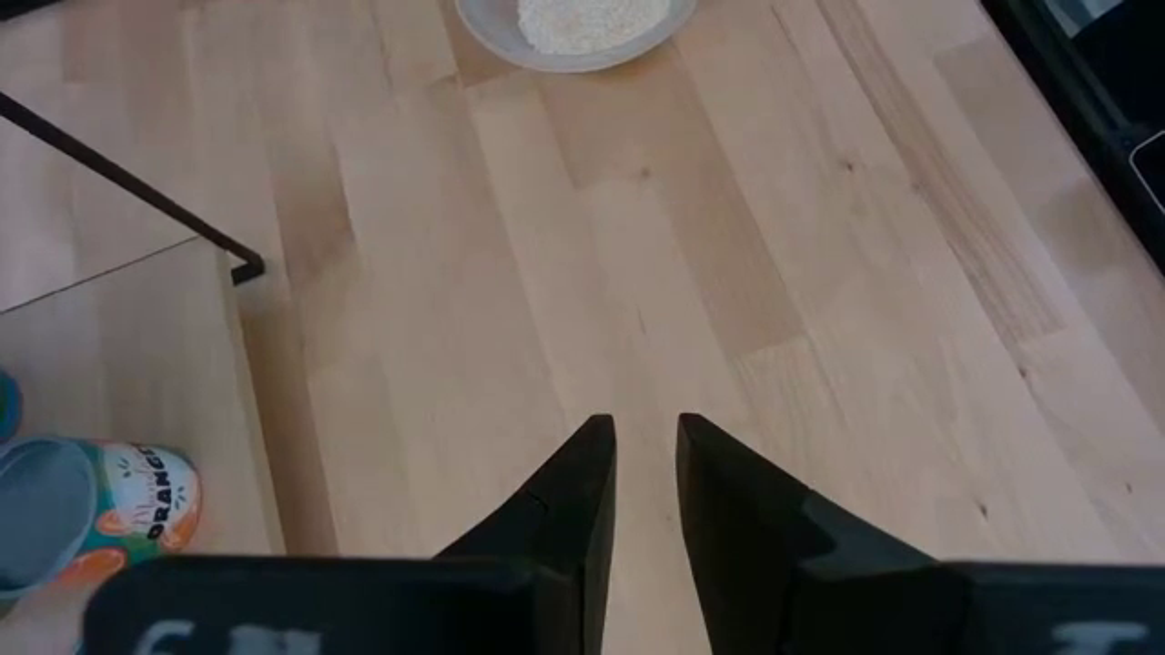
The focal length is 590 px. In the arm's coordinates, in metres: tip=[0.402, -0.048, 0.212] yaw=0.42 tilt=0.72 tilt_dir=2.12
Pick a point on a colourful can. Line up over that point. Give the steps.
Colourful can: pixel (99, 497)
Going straight down, the gripper lands at: (656, 512)
Gap right in the picture ≈ -0.222 m
Gap up in the picture ≈ 0.000 m
Picture right, in the arm's axes = (cos(yaw), sin(yaw)) = (cos(0.42), sin(0.42)) = (0.913, 0.408)
Picture up, in the arm's axes = (-sin(yaw), cos(yaw)) = (-0.408, 0.913)
Move = gap right × picture right + gap up × picture up = -0.222 × (0.913, 0.408) + 0.000 × (-0.408, 0.913) = (-0.203, -0.091) m
Goal = tip + move = (0.402, -0.048) + (-0.203, -0.091) = (0.199, -0.139) m
Distance to move = √((-0.203)² + (-0.091)²) = 0.222 m
Lined up already (within 0.02 m)? 0.222 ≥ 0.02, so no
